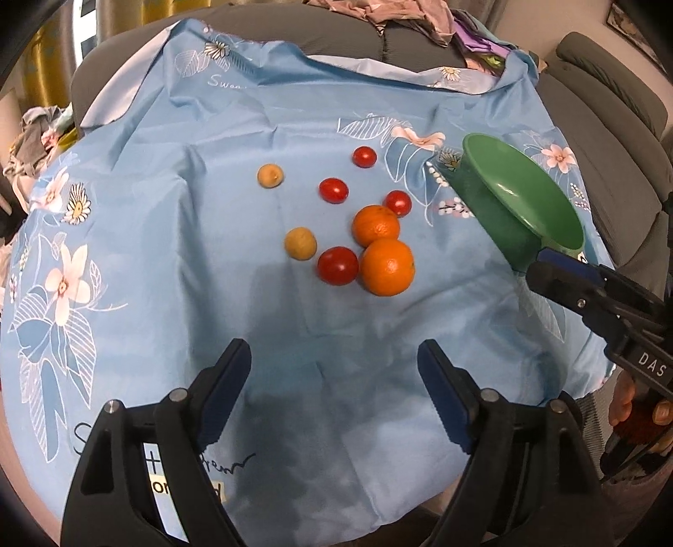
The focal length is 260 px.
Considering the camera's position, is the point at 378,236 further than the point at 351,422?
Yes

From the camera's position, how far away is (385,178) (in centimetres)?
29.9

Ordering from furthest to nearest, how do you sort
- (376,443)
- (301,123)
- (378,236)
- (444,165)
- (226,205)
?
(444,165) > (301,123) > (226,205) > (378,236) > (376,443)

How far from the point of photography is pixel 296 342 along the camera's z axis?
0.180m

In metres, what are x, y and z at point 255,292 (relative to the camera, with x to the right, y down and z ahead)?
(-0.064, 0.014, 0.194)

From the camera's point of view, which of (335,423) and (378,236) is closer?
(335,423)

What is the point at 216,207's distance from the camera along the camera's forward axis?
9.05 inches

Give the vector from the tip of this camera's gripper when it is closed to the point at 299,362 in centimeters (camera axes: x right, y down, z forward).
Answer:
(-2.5, 2.3, 3.1)

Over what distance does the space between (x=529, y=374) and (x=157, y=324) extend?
13.23 inches

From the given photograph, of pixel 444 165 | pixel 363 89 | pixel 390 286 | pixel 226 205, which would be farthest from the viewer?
pixel 363 89

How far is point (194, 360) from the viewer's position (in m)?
0.134

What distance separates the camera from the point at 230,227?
0.727 ft

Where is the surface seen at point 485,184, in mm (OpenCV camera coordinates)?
(144, -88, 210)

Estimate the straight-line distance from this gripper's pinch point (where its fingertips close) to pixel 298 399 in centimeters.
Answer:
4.2

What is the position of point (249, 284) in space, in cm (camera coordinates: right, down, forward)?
(-7.0, 0.7, 19.7)

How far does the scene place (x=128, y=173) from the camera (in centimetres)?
20.9

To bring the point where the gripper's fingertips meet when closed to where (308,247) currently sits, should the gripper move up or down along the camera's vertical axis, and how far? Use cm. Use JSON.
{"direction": "up", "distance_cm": 5.7}

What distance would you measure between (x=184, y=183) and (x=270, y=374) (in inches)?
7.39

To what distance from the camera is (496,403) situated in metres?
0.063

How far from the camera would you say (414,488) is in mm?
133

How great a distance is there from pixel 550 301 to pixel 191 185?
0.435 m

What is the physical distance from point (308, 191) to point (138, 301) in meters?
0.198

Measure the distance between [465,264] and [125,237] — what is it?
1.101 feet

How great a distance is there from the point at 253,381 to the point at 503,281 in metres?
0.225

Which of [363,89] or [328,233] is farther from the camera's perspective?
[363,89]

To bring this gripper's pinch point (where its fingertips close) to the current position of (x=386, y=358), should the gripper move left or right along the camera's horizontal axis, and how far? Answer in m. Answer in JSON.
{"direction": "right", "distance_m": 0.033}

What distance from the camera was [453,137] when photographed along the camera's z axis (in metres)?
0.408
